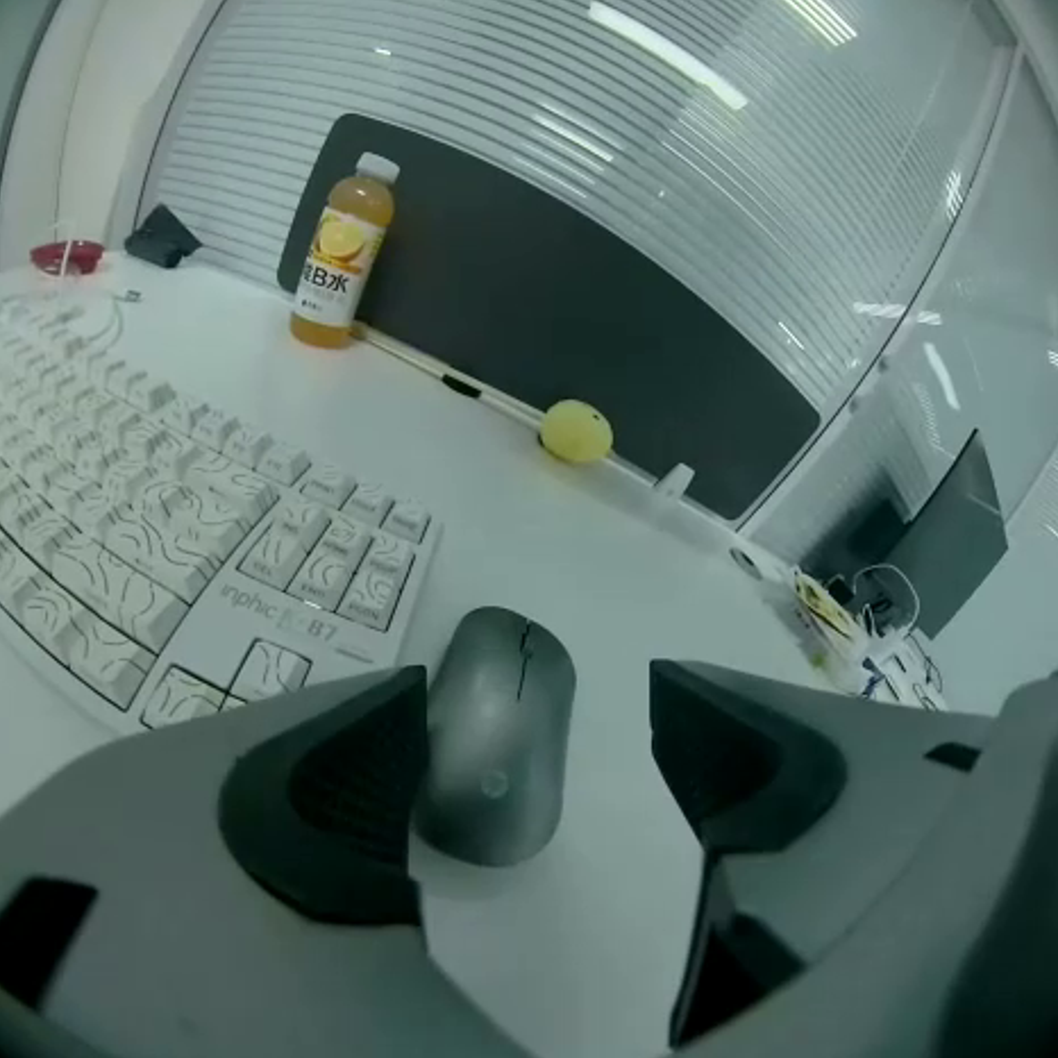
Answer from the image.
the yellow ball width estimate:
80 mm
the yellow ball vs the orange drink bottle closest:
the orange drink bottle
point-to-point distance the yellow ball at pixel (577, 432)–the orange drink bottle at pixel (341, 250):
289 mm
